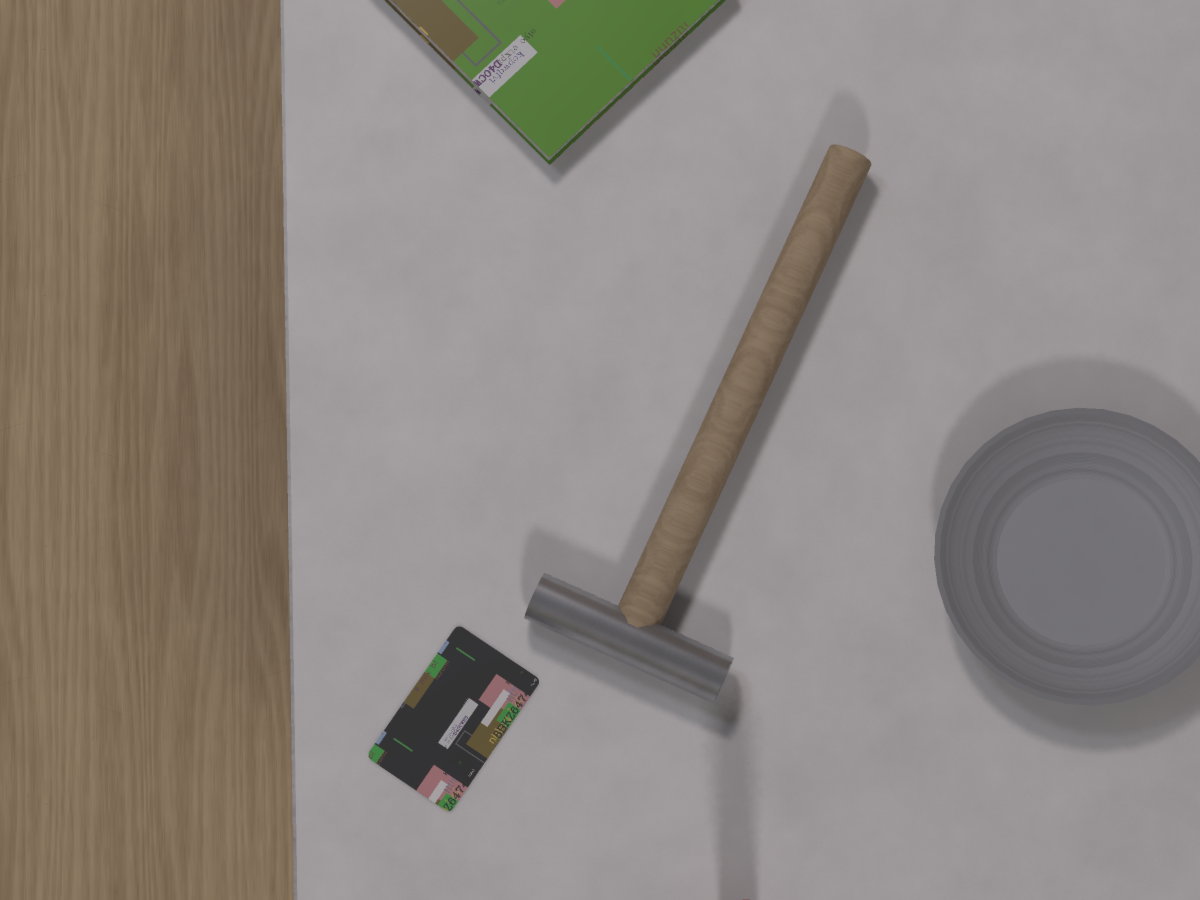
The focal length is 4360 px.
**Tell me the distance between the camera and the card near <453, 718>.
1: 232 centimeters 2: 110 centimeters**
1

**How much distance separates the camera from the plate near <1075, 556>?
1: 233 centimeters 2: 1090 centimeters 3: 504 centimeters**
1

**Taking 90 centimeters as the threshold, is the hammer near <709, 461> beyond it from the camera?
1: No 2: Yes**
2

